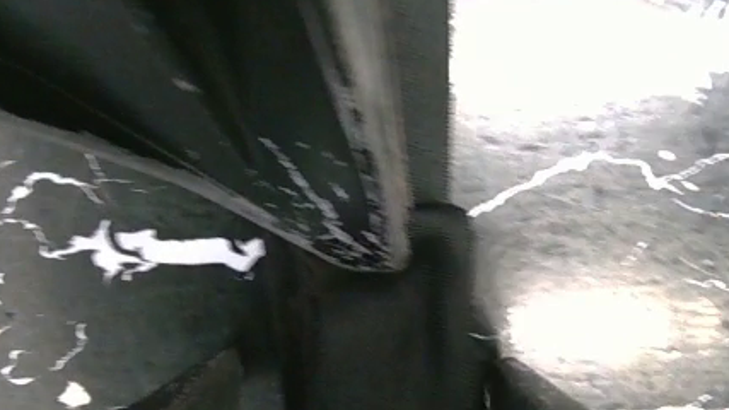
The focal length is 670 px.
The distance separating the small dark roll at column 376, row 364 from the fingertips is 1.0 cm.
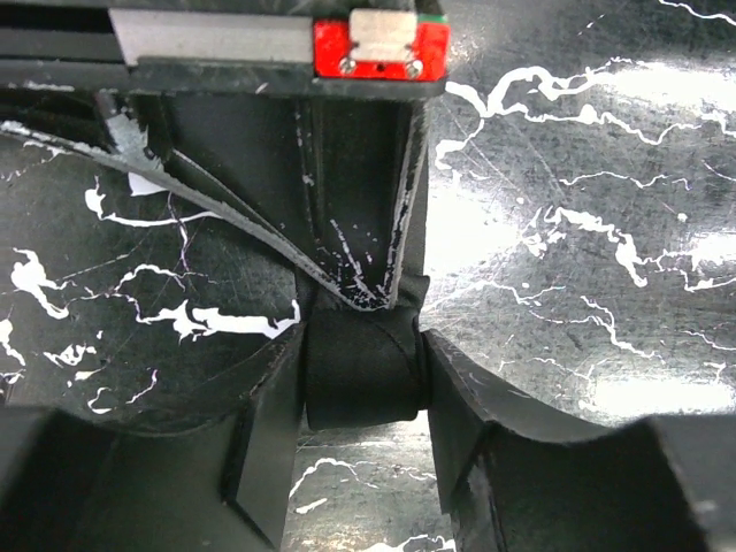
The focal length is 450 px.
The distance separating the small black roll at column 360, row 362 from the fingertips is 1.8 cm.
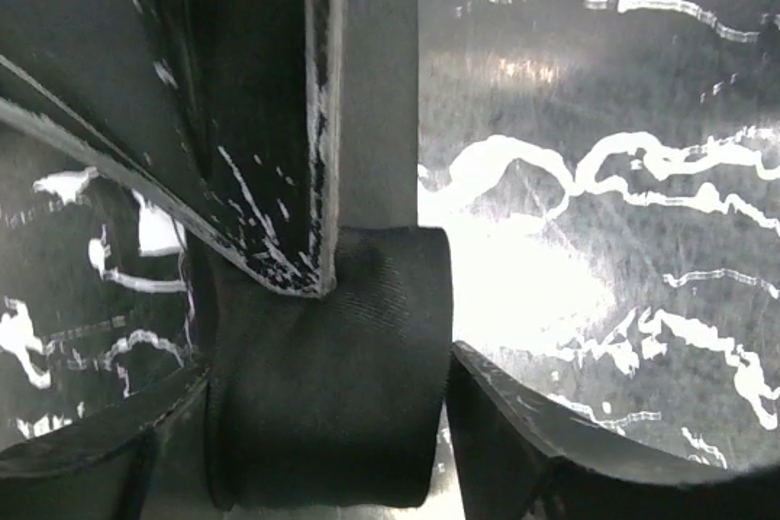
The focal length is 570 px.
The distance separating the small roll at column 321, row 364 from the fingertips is 2.2 cm.
